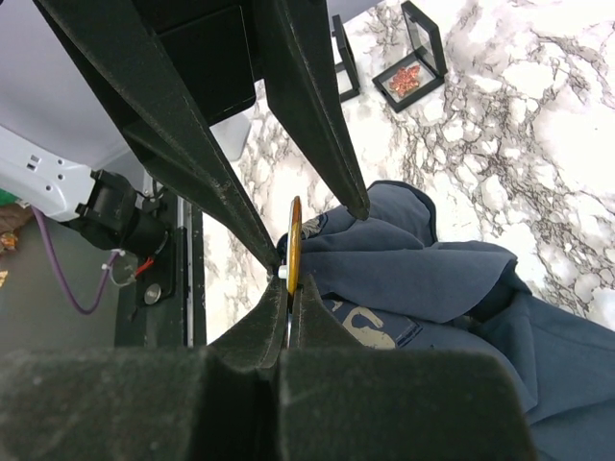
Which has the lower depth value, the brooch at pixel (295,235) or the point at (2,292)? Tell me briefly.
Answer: The brooch at pixel (295,235) sits closer.
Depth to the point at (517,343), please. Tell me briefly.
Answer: That's 28.5 cm.
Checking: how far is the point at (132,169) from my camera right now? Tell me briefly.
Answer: About 70.9 cm from the camera.
